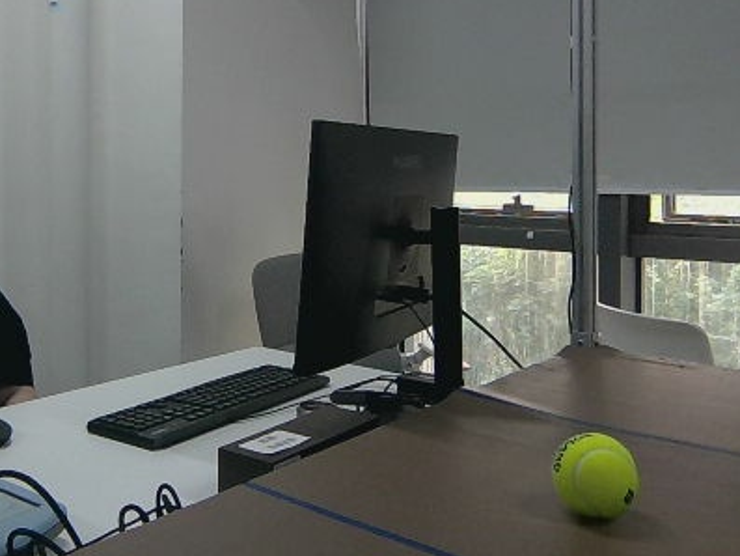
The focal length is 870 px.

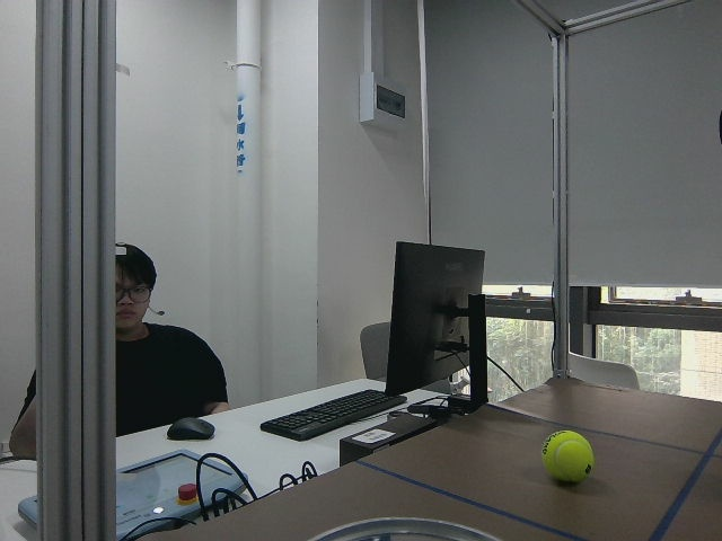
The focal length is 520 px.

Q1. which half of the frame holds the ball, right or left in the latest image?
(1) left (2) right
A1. (2) right

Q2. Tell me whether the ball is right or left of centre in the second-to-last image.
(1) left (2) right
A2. (2) right

